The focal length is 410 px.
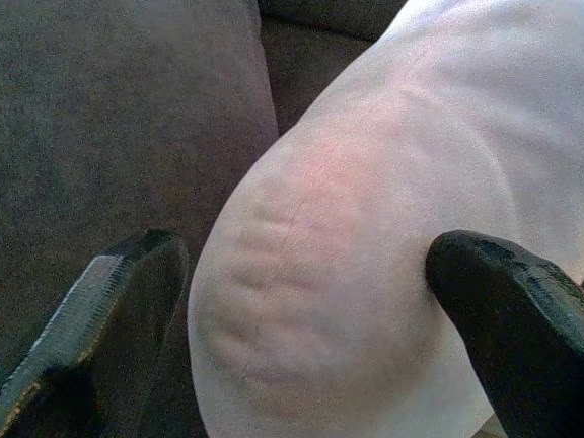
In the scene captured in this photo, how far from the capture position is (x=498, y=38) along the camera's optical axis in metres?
0.14

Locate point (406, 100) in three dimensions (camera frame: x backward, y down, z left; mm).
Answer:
(-129, -37, -36)

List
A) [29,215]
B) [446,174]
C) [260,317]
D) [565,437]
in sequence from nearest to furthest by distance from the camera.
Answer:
[565,437]
[260,317]
[446,174]
[29,215]

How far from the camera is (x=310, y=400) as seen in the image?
9.2 centimetres

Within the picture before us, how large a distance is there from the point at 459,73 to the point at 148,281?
0.12 m

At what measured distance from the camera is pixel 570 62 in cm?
13.7

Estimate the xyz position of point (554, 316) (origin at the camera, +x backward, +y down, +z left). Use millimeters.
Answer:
(-64, 15, -41)

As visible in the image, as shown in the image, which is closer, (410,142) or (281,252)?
(281,252)

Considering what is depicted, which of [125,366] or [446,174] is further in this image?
[446,174]

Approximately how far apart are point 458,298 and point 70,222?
0.17 metres

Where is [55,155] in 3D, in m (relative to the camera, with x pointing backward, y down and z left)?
(-0.201, -0.032, 0.118)

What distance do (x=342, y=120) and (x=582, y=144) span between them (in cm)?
8.2

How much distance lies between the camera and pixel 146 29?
270 mm

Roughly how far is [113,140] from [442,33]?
0.552 feet

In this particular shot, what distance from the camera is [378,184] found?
0.354ft

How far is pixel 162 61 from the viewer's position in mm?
265

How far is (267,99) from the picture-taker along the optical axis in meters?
0.33

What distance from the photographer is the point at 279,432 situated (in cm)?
9.3

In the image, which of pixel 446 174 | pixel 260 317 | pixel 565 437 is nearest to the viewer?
pixel 565 437

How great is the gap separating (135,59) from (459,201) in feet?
0.73

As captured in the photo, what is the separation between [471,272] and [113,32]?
0.26 m

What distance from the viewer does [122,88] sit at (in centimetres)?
23.9

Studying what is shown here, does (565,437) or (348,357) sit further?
(348,357)
